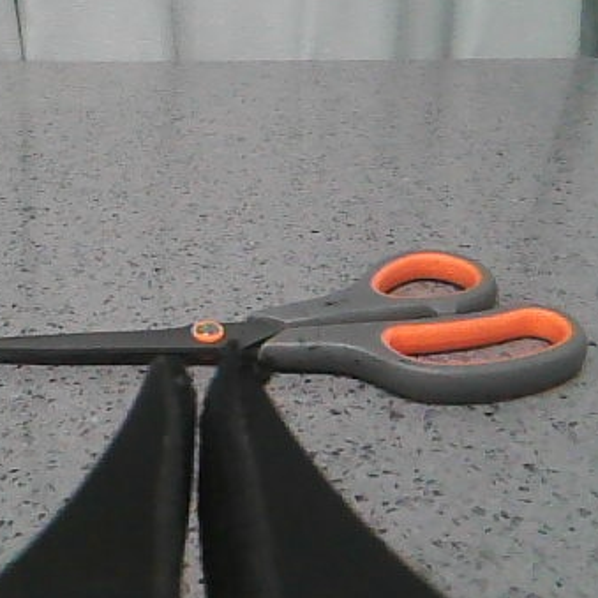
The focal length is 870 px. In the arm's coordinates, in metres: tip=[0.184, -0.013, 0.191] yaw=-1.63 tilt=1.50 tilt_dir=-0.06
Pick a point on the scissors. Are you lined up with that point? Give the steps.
Scissors: pixel (420, 332)
Where the gripper would land if lowered straight down: below the picture
Error right in the picture ≈ 0.075 m
Error up in the picture ≈ 0.142 m
Picture right, in the arm's axes = (cos(yaw), sin(yaw)) = (cos(-1.63), sin(-1.63)) = (-0.059, -0.998)
Picture up, in the arm's axes = (-sin(yaw), cos(yaw)) = (0.998, -0.059)
Move = error right × picture right + error up × picture up = 0.075 × (-0.059, -0.998) + 0.142 × (0.998, -0.059) = (0.137, -0.083) m
New position = tip + move = (0.184, -0.013) + (0.137, -0.083) = (0.321, -0.096) m
Distance to move = √(0.137² + (-0.083)²) = 0.160 m
Lined up (within 0.02 m)? 0.160 ≥ 0.02, so no
